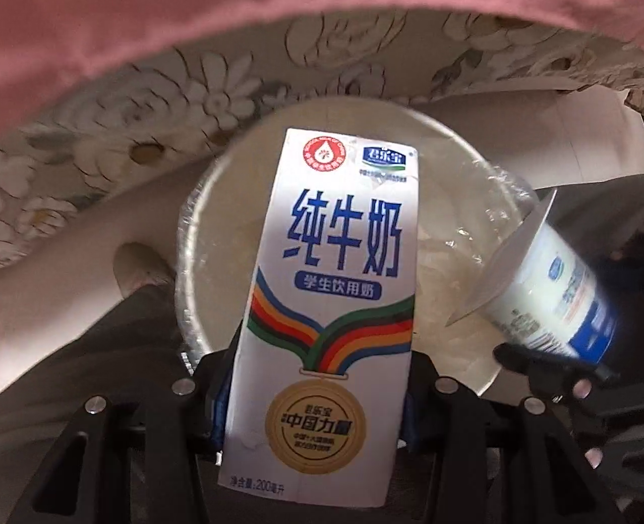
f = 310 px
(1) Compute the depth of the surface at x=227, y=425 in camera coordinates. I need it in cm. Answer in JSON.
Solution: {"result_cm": 7.1}
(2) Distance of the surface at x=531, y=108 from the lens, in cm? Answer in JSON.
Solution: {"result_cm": 49.8}
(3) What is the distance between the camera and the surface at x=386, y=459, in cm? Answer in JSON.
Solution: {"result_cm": 7.0}
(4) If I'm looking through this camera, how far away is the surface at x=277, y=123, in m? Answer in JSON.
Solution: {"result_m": 0.179}
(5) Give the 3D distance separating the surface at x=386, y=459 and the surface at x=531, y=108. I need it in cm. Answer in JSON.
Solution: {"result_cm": 72.5}
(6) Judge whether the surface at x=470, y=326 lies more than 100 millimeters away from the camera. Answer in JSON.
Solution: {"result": true}
